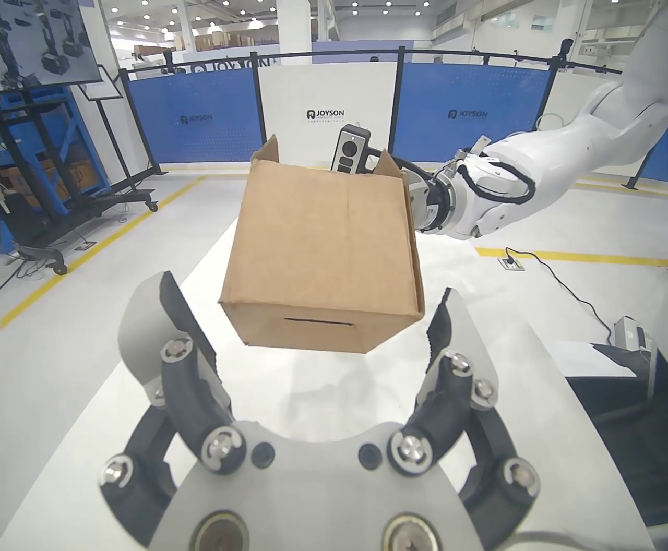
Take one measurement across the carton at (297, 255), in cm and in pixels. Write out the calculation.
Actual size ≈ 7.8 cm
Opposite edges: (230, 258), (417, 252)
Size in pixels = sqrt((417 - 230)^2 + (258 - 252)^2) = 187 px
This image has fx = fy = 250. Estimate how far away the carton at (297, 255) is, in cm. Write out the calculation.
Depth = focal length * actual size / size in pixels = 250 * 7.8 / 187 = 10.4 cm
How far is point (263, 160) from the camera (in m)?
0.128
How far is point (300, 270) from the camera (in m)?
0.100
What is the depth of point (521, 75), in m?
2.272
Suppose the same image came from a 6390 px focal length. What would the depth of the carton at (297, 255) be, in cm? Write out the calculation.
Depth = focal length * actual size / size in pixels = 6390 * 7.8 / 187 = 266.5 cm
